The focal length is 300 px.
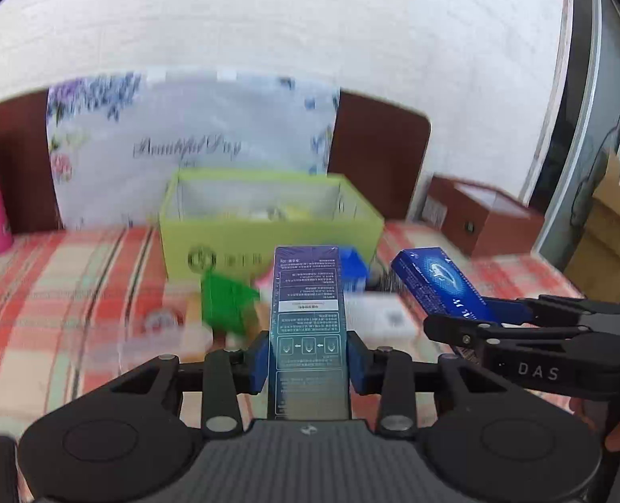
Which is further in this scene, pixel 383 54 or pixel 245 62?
pixel 383 54

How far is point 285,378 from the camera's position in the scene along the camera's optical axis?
4.83 inches

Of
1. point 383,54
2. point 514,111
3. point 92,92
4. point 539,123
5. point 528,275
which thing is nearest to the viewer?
point 92,92

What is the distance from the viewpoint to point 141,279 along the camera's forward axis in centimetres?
33.5

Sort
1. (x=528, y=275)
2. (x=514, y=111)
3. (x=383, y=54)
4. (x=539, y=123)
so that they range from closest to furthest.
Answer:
1. (x=383, y=54)
2. (x=528, y=275)
3. (x=514, y=111)
4. (x=539, y=123)

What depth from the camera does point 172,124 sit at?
38.6 cm

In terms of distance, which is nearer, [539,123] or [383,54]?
[383,54]

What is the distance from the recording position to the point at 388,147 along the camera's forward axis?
1.734 ft

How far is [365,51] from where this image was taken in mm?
431

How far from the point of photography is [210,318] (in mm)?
255

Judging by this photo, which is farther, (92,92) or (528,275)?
(528,275)

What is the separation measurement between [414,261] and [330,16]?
1.430ft

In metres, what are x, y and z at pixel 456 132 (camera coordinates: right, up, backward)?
(0.331, 0.274, -0.579)

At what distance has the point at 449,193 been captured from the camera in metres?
0.564

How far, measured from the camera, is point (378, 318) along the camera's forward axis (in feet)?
1.074

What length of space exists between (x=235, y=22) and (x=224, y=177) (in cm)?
25.7

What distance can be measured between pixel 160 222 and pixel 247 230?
10.0 centimetres

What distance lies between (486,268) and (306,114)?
0.444 meters

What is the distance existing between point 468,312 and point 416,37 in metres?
0.525

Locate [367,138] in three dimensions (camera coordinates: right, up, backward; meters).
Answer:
(0.103, 0.205, -0.506)

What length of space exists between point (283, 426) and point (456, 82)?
0.686 metres

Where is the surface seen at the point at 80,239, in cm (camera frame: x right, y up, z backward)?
(-37.1, 2.4, -37.7)

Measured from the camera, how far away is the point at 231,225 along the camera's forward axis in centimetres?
32.3
